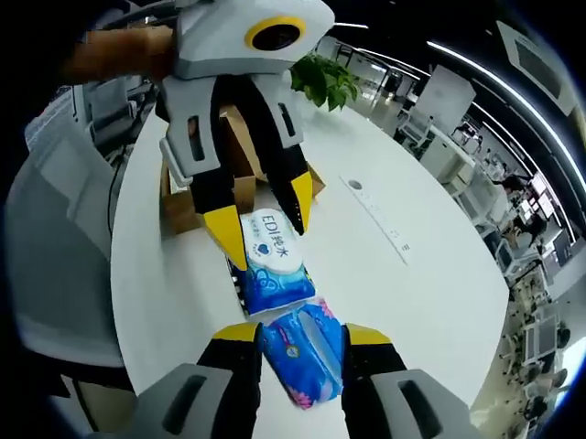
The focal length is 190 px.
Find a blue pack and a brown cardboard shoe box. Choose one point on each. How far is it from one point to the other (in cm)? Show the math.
Blue pack: at (276, 281), depth ≈ 23.4 cm
Brown cardboard shoe box: at (244, 166), depth ≈ 32.8 cm
Difference across the image ≈ 19.6 cm
Depth difference = 32.8 − 23.4 = 9.4 cm
Straight-line distance = √(difference across the image² + depth difference²) = √(19.6² + 9.4²) = 21.7 cm
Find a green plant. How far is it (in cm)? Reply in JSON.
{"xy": [318, 77], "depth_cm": 52.6}
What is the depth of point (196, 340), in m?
0.209
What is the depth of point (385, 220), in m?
0.453
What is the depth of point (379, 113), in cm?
394.7
